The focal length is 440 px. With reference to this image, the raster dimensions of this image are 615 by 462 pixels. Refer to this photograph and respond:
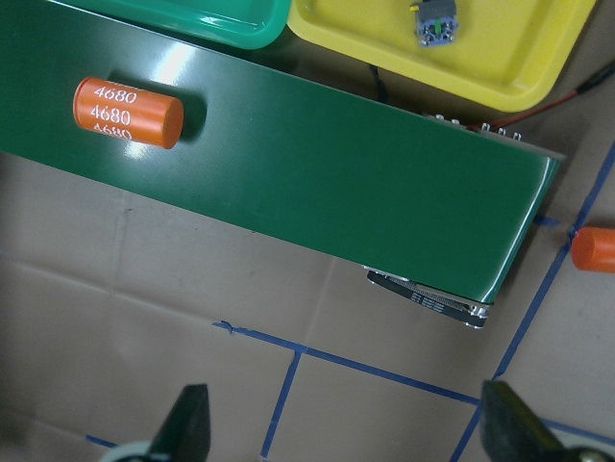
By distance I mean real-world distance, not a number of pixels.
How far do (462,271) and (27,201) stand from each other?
19.63 inches

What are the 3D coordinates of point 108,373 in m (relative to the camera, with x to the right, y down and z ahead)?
(-0.276, 0.196, 0.597)

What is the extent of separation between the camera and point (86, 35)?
390mm

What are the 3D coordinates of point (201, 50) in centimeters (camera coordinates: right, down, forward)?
(-9.7, -15.4, 38.6)

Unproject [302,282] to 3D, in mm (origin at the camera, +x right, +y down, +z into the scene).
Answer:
(-13, 64, 526)

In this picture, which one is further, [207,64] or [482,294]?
[482,294]

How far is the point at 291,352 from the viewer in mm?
557

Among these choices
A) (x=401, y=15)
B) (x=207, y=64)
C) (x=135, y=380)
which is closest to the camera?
(x=207, y=64)

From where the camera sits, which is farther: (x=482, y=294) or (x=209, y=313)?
(x=209, y=313)

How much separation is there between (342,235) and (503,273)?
157 mm

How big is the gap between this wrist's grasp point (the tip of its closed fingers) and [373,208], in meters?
0.27

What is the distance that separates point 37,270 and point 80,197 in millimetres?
121

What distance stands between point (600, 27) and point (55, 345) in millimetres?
725

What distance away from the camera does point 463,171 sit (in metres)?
0.40

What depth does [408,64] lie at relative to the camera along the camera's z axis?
0.41 m

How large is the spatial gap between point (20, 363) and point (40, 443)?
0.14 m

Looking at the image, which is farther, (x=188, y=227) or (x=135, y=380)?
(x=135, y=380)

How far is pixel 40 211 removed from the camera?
0.53 meters

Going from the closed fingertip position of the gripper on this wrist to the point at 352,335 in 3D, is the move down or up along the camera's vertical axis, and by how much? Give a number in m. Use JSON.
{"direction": "down", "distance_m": 0.071}

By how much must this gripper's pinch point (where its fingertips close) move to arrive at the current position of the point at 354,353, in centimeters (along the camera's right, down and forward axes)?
(4.0, 9.5, 39.0)

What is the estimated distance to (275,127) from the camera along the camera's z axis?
1.312 feet

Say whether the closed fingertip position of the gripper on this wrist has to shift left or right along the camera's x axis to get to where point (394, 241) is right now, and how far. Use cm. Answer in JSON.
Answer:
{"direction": "right", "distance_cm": 6.6}

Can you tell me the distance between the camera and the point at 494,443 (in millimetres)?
135

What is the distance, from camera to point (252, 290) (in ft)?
1.76

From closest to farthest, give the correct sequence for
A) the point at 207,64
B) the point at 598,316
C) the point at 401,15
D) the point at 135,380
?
the point at 207,64 → the point at 401,15 → the point at 598,316 → the point at 135,380

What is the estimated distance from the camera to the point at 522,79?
42.3 centimetres

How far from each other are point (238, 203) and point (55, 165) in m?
0.18
